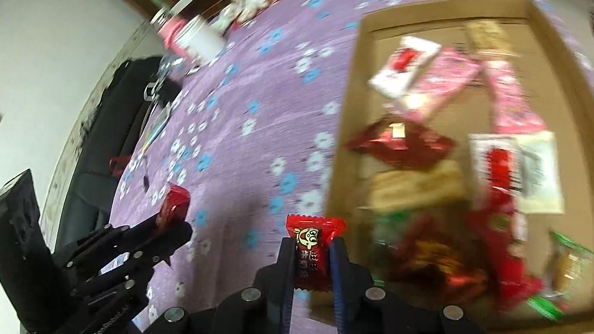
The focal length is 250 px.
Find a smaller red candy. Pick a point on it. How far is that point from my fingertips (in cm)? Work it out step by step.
Where the fingertips would meet: at (315, 247), depth ≈ 12.9 cm
Smaller red candy: at (314, 252), depth ≈ 11.8 cm
Forward = object depth - fingertip depth = 11.8 - 12.9 = -1.1 cm
Right of the fingertips ≈ -0.1 cm
Down from the fingertips ≈ -0.1 cm
Distance = sqrt(forward^2 + right^2 + down^2) = sqrt((-1.1)^2 + (-0.1)^2 + (-0.1)^2) = 1.1 cm
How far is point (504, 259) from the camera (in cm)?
11.0
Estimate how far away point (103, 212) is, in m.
1.00
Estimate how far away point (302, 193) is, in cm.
23.7
